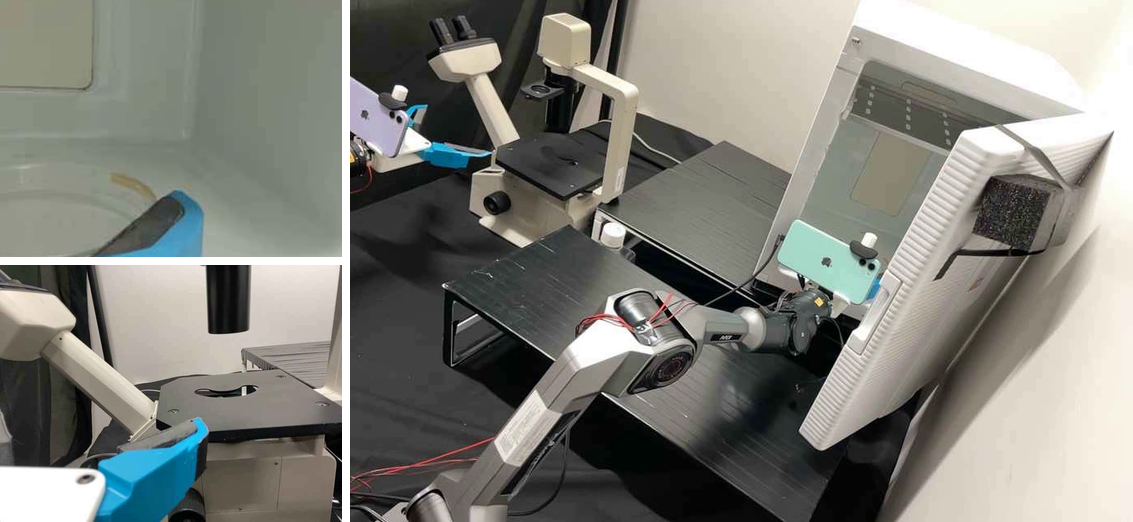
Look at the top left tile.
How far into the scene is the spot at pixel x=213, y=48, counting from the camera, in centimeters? 34.2
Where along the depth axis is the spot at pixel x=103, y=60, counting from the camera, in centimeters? 34.5
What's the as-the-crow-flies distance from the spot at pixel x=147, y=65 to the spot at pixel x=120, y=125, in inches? 1.9
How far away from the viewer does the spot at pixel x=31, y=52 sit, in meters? 0.333
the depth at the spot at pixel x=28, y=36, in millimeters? 330
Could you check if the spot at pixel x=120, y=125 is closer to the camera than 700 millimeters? yes
